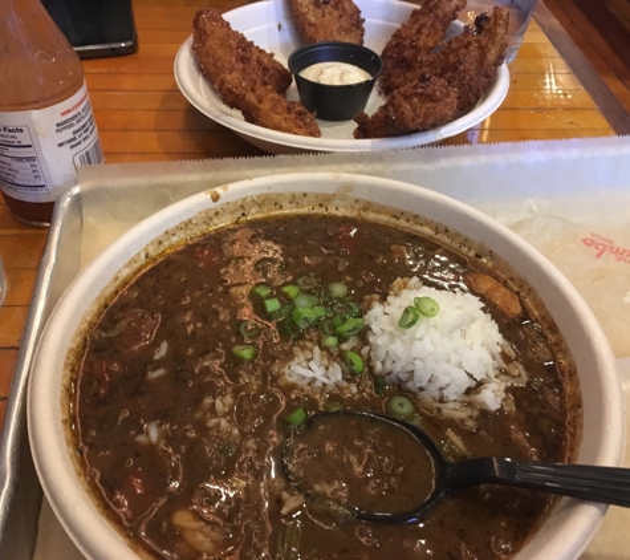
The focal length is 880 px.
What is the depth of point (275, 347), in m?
0.47
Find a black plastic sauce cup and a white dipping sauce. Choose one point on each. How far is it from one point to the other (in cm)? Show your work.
Black plastic sauce cup: pixel (334, 93), depth ≈ 61.9 cm
White dipping sauce: pixel (334, 73), depth ≈ 64.1 cm
Difference across the image ≈ 1.9 cm
Depth difference = 64.1 - 61.9 = 2.2 cm
Straight-line distance = √(difference across the image² + depth difference²) = √(1.9² + 2.2²) = 2.9 cm
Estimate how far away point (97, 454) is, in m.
0.43
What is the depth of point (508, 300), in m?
0.50
